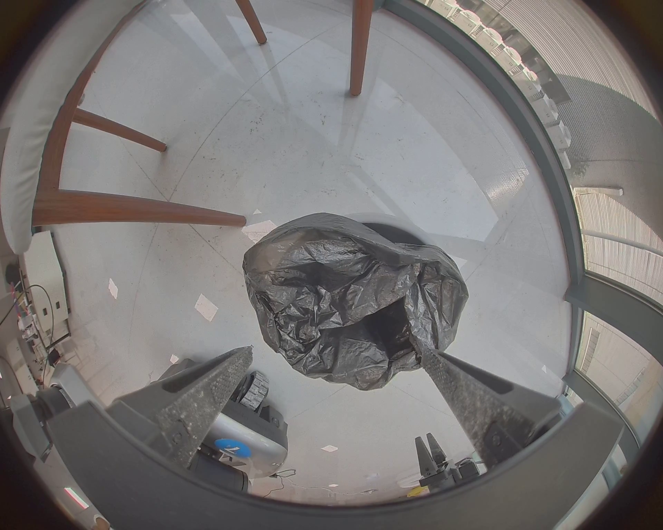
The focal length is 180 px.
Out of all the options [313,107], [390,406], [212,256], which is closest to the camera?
[313,107]

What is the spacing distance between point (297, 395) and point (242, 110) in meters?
0.90

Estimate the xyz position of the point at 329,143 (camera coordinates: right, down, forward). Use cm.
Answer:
(-0.4, -27.9, 36.5)

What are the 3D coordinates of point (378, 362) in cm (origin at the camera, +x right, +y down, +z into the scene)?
(6.3, 13.0, 21.9)

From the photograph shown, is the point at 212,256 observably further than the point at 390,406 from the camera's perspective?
No

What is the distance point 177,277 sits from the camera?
0.45 m

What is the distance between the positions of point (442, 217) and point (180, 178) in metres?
0.71

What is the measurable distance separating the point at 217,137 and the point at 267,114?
14.4cm

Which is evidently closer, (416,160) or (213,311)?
(416,160)

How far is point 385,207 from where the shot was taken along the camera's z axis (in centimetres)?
40.3

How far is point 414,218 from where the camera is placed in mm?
409

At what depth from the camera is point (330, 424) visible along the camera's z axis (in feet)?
2.02

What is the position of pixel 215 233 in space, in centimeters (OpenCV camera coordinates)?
(-30.5, -8.4, 41.8)

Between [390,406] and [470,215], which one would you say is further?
[390,406]

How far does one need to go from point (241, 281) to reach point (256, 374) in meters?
0.31

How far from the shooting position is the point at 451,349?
20.22 inches

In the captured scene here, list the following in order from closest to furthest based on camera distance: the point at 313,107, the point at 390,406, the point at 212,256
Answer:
the point at 313,107, the point at 212,256, the point at 390,406

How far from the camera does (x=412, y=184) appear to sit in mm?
388

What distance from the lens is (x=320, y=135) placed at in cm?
36.0

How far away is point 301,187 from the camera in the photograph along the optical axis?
1.287 feet

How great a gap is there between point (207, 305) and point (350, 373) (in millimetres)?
476

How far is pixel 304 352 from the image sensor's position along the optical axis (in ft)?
0.72

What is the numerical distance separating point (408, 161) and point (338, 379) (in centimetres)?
46.6
